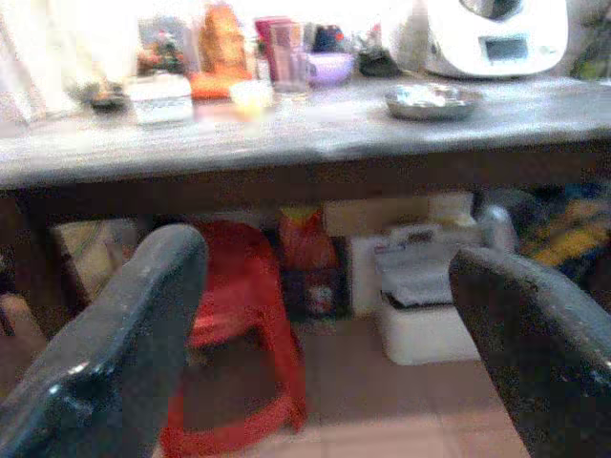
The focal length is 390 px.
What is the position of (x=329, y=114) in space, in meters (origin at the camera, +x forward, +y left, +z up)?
(0.661, -0.036, 0.195)

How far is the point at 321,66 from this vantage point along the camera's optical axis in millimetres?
891

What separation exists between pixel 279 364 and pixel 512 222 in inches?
31.52

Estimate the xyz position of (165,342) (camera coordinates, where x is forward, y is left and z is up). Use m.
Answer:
(0.074, 0.027, -0.022)

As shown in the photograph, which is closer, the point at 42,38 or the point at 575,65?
the point at 42,38

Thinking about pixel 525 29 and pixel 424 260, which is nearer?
pixel 525 29

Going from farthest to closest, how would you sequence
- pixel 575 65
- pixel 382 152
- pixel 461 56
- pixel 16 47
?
pixel 575 65
pixel 16 47
pixel 461 56
pixel 382 152

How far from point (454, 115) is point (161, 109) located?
46.6cm

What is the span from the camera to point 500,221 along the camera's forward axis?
110.8 cm

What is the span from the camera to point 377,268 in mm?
1029

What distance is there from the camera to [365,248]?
1106 mm

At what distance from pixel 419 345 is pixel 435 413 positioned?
0.547 feet

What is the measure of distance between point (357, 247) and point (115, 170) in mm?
736

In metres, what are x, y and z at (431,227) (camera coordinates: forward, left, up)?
(1.064, -0.338, 0.003)

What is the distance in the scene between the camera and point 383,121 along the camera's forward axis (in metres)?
0.590

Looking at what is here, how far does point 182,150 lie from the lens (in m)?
0.525

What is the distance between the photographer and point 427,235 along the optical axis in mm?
1080

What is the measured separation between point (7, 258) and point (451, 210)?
1.049m

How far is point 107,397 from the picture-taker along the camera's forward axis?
0.057m

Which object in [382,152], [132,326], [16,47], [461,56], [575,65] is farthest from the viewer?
[575,65]

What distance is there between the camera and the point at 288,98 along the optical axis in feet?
2.579

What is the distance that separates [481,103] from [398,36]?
0.461 m

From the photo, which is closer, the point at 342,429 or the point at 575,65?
the point at 342,429
